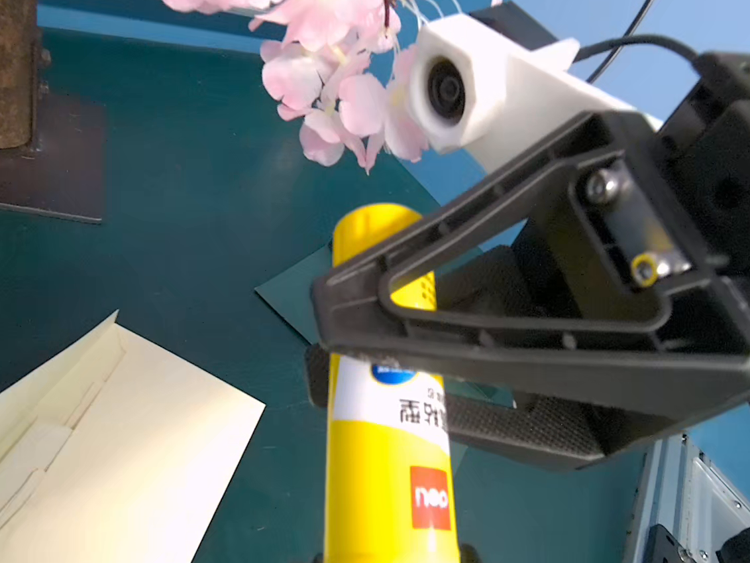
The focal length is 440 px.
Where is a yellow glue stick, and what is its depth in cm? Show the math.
Location: (391, 548)
Edges: (325, 513), (454, 509)
Span in pixels = sqrt((454 - 325)^2 + (513 - 509)^2) = 129 px
True span ≈ 2.5 cm
Depth = focal length * true span / span in pixels = 440 * 2.5 / 129 = 8.5 cm
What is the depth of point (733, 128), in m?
0.096
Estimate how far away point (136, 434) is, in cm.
25.4
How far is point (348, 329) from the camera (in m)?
0.092
